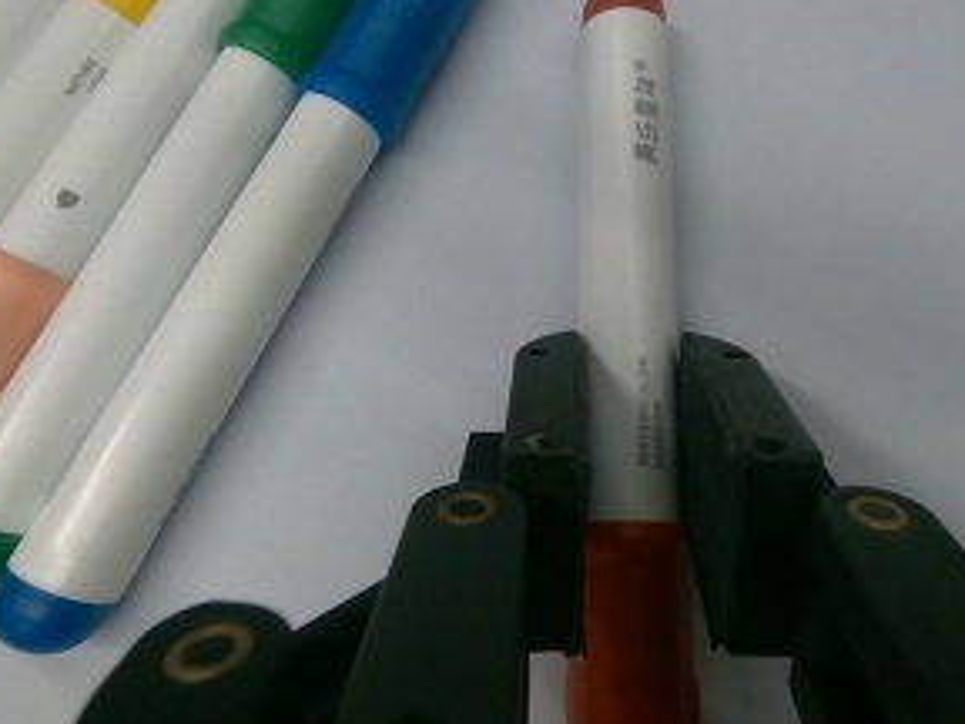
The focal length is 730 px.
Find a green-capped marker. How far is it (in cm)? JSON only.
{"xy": [11, 467], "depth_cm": 10.3}
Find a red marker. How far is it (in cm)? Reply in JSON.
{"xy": [631, 682], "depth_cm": 8.0}
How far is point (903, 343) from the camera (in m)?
0.115
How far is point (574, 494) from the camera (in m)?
0.070
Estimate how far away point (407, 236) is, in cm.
12.4
